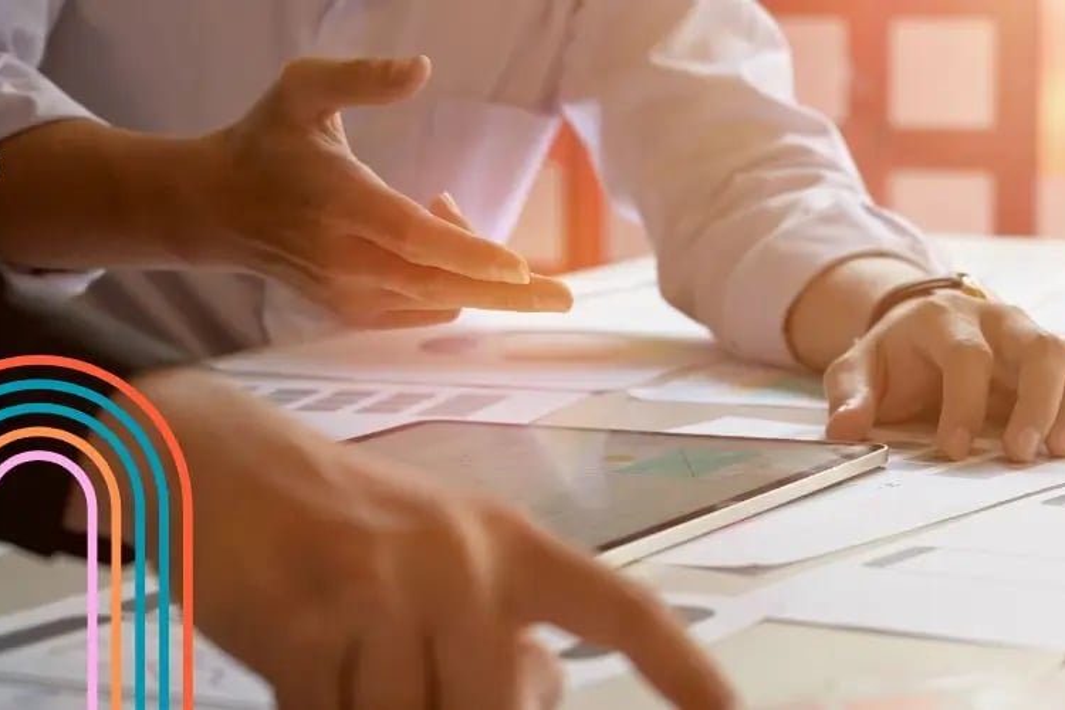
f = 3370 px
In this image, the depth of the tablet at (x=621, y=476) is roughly 126.0 centimetres.
